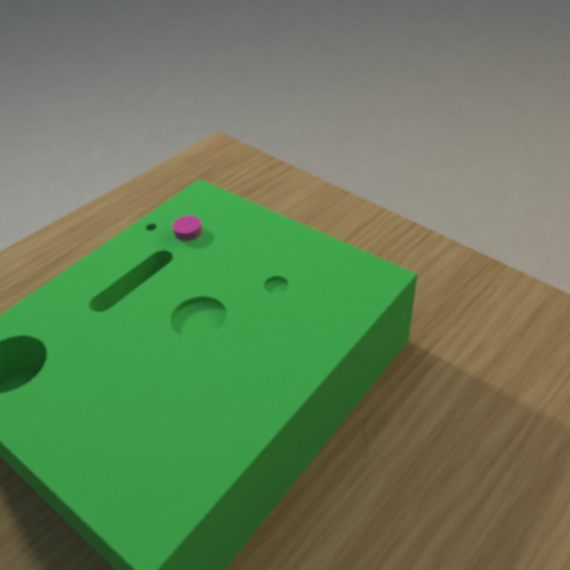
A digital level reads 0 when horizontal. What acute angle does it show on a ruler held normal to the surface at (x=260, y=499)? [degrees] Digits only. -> 0
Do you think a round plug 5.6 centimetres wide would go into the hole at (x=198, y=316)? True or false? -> false
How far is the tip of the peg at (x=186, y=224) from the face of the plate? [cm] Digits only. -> 0.7
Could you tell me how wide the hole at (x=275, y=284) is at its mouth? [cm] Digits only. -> 1.5
